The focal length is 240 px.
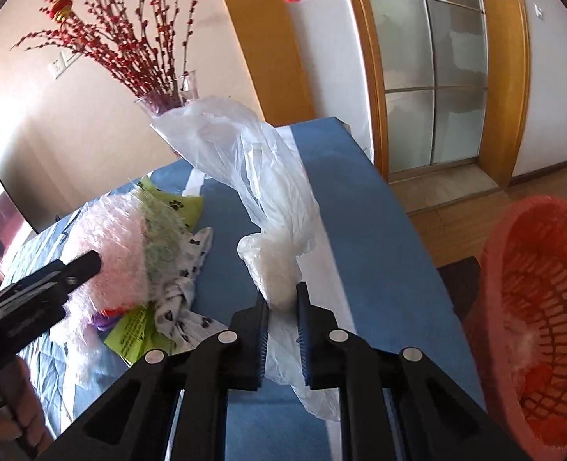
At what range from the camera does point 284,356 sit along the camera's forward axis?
4.35 inches

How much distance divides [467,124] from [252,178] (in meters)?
1.60

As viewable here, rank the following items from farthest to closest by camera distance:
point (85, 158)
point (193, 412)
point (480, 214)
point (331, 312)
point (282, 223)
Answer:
point (480, 214) > point (85, 158) > point (282, 223) > point (331, 312) > point (193, 412)

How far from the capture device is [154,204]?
192 mm

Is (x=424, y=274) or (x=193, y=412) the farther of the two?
(x=424, y=274)

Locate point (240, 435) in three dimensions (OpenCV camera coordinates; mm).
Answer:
(-25, 121, 102)

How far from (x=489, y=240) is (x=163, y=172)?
0.47 metres

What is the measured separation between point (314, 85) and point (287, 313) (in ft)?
2.48

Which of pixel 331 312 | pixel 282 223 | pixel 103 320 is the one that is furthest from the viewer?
pixel 103 320

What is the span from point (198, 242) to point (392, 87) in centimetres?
117.1

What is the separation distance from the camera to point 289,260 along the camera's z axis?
0.12m

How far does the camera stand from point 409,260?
0.515 ft

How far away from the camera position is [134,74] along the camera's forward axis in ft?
0.98

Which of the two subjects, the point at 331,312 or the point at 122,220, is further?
the point at 122,220

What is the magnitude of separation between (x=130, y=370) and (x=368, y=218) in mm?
192

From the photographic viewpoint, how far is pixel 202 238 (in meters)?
0.21

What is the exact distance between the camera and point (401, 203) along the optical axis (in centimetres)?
121.9

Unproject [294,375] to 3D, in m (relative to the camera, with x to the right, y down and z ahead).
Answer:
(0.006, 0.078, 0.114)

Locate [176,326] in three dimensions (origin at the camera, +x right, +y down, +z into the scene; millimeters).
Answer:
(-75, 67, 148)

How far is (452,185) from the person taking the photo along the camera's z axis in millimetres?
1194

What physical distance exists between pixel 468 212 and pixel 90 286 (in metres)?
1.49

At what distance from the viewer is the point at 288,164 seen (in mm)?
118

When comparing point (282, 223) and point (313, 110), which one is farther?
point (313, 110)
